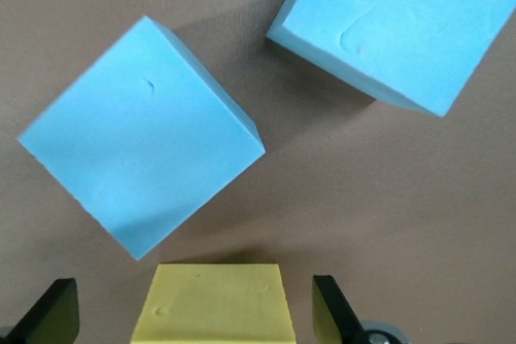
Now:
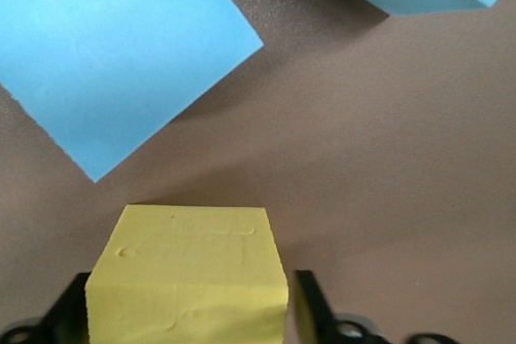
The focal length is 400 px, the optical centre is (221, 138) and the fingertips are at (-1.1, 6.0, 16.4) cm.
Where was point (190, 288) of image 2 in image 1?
[214, 343]
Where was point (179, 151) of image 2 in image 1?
[202, 218]
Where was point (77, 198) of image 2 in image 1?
[117, 259]
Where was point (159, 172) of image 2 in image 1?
[185, 235]
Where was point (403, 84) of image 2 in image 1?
[393, 155]
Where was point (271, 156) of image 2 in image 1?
[281, 219]
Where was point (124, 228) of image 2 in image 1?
[158, 287]
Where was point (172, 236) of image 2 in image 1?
[199, 294]
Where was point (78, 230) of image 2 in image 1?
[118, 286]
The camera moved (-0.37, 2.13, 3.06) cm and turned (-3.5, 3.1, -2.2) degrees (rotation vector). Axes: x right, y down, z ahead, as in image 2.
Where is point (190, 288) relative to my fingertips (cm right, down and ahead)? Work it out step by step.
In image 1: (214, 343)
Lens distortion: small
With the camera's turn undone = (214, 343) rotated by (3.5, -3.1, 2.2) degrees = (186, 313)
Parallax in y = 313 - 288 = 25 px
Pixels from centre = 313 - 138 = 175 px
Depth = (focal length * move down - pixels from centre * move ahead) / parallax = (400 * 2.13 - 175 * 3.06) / 25 = (852 - 535.5) / 25 = 316.5 / 25 = 12.7 cm
Right of the camera = (x - centre x) * depth / focal length = (190 - 221) * 12.7 / 400 = -1.0 cm
Down from the camera = (y - centre y) * depth / focal length = (288 - 138) * 12.7 / 400 = 4.8 cm
Offset = (right, down, depth) - fingertips = (-1.0, 4.8, 12.7) - (-1.1, 6.0, 16.4) = (0.1, -1.2, -3.7) cm
Between the fingers? maybe
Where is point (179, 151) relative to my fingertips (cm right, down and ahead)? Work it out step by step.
In image 1: (202, 218)
Lens distortion: small
With the camera's turn undone = (202, 218) rotated by (3.5, -3.1, 2.2) degrees = (178, 192)
Parallax in y = 192 - 151 = 41 px
Pixels from centre = 192 - 138 = 54 px
Depth = (focal length * move down - pixels from centre * move ahead) / parallax = (400 * 2.13 - 54 * 3.06) / 41 = (852 - 165.24) / 41 = 686.76 / 41 = 16.8 cm
Right of the camera = (x - centre x) * depth / focal length = (179 - 221) * 16.8 / 400 = -1.8 cm
Down from the camera = (y - centre y) * depth / focal length = (151 - 138) * 16.8 / 400 = 0.5 cm
Offset = (right, down, depth) - fingertips = (-1.8, 0.5, 16.8) - (-1.1, 6.0, 16.4) = (-0.7, -5.5, 0.4) cm
Between the fingers? no
